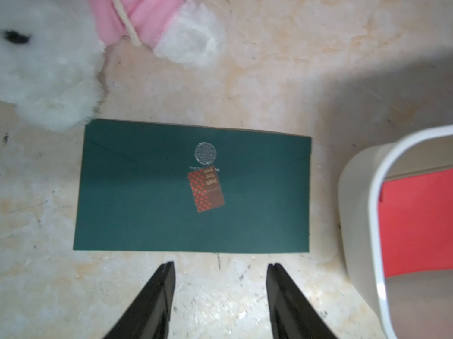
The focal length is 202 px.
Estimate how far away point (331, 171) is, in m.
0.214
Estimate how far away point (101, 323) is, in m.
0.176
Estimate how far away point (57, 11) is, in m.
0.121
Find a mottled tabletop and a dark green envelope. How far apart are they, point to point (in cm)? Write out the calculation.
Mottled tabletop: pixel (38, 291), depth ≈ 17.2 cm
Dark green envelope: pixel (147, 203), depth ≈ 18.8 cm
Gap in the image plane ≈ 11.0 cm
Depth gap = 18.8 − 17.2 = 1.6 cm
Distance = √(gap in the image plane² + depth gap²) = √(11.0² + 1.6²) = 11.1 cm
